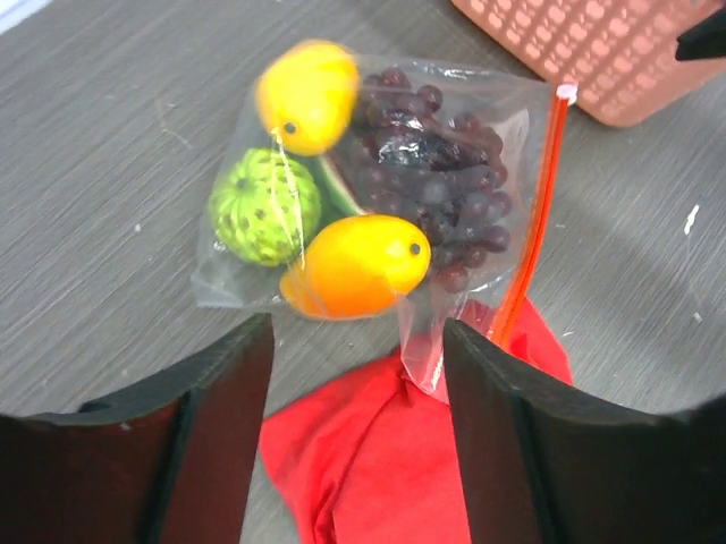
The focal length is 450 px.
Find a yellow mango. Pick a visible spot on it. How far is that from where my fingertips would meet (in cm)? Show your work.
Where the fingertips would meet: pixel (356, 325), depth: about 14.9 cm
Yellow mango: pixel (306, 96), depth: about 27.6 cm
Forward = object depth - fingertip depth = 27.6 - 14.9 = 12.7 cm
Right of the fingertips: about -3.3 cm
Down from the fingertips: about -12.8 cm
Distance = sqrt(forward^2 + right^2 + down^2) = sqrt(12.7^2 + (-3.3)^2 + (-12.8)^2) = 18.3 cm
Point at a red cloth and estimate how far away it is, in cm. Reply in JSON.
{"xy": [386, 453], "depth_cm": 27.7}
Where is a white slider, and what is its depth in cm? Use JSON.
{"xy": [565, 93], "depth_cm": 33.6}
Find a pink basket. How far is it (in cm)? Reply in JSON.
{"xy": [590, 51], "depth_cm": 35.7}
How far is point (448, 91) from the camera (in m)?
0.30
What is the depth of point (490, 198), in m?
0.30
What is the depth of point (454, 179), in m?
0.29
